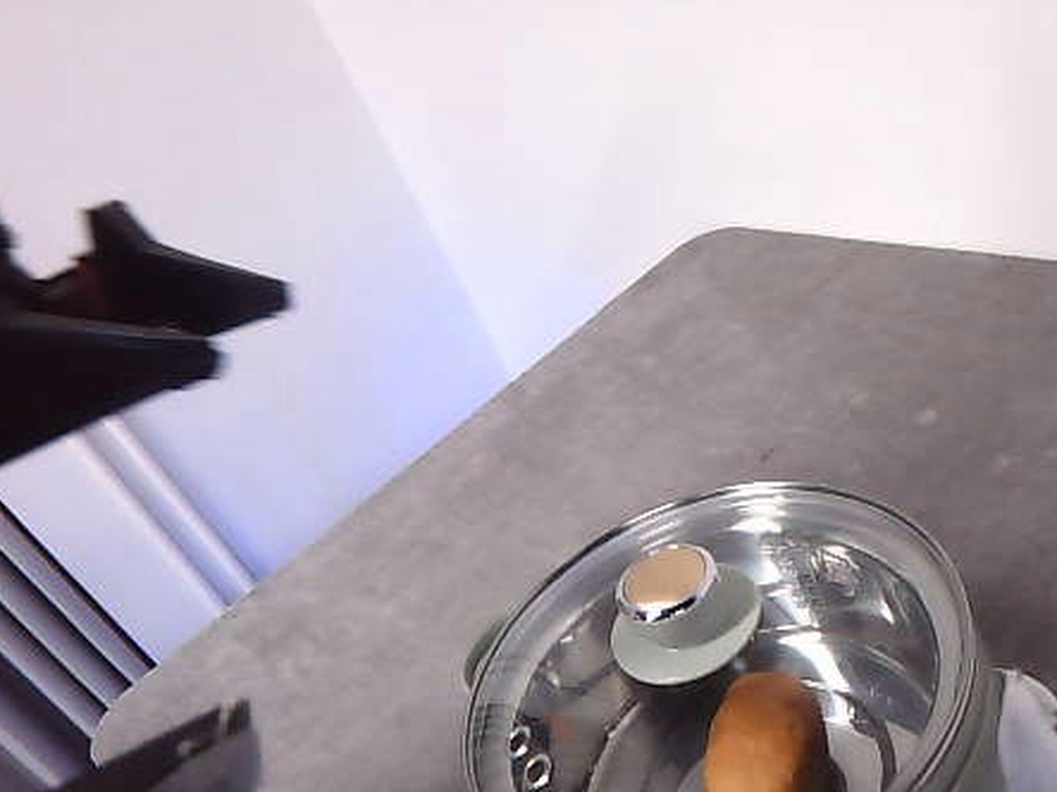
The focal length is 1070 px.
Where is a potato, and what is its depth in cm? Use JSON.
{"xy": [767, 750], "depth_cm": 47.9}
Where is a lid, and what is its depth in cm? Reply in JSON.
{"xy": [802, 583], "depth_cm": 55.9}
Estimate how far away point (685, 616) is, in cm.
44.8
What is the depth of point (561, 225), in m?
1.38
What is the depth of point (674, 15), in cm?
100.8
